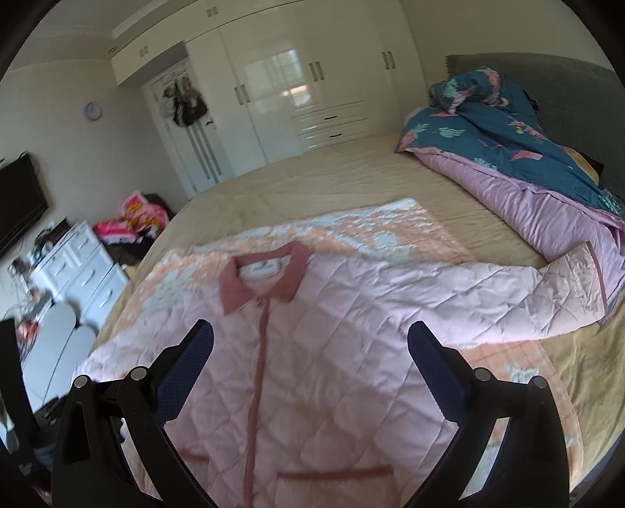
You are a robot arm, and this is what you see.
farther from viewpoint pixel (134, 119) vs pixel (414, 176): pixel (134, 119)
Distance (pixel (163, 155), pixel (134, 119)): 72.3 cm
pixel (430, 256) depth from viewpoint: 47.9 cm
